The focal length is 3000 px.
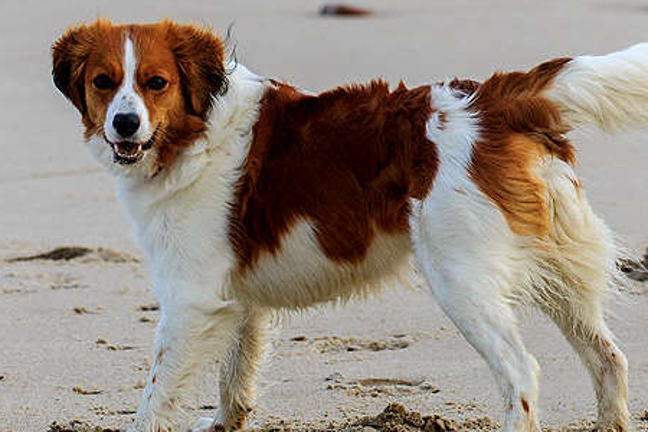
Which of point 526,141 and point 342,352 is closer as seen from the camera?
point 526,141

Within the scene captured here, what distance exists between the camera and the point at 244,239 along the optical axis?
10.2 m

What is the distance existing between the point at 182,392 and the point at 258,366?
2.30 feet

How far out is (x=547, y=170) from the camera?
9.61 m

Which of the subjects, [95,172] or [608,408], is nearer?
[608,408]

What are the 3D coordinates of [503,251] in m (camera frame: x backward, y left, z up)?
(-9.39, -0.56, -0.11)

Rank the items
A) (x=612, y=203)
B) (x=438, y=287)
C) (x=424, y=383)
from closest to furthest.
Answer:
1. (x=438, y=287)
2. (x=424, y=383)
3. (x=612, y=203)

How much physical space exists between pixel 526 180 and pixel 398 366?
2.32m

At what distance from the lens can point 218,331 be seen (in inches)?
404

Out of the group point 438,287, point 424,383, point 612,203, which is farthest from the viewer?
point 612,203

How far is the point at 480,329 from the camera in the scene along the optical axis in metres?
9.43

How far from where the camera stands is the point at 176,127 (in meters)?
10.3

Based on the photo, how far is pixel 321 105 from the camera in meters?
10.3

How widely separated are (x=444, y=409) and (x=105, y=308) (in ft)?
9.51

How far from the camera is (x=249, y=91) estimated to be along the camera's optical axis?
10.5 m

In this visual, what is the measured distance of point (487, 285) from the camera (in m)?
9.38

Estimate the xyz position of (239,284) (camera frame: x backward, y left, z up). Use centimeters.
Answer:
(-1039, 29, -24)

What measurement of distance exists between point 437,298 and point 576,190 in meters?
0.57

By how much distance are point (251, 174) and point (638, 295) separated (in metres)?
3.28

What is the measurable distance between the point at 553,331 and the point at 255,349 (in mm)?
1840

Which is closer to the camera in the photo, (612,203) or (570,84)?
(570,84)

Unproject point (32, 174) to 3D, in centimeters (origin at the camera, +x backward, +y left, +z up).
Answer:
(-1740, 169, 24)

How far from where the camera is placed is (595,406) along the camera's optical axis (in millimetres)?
10601
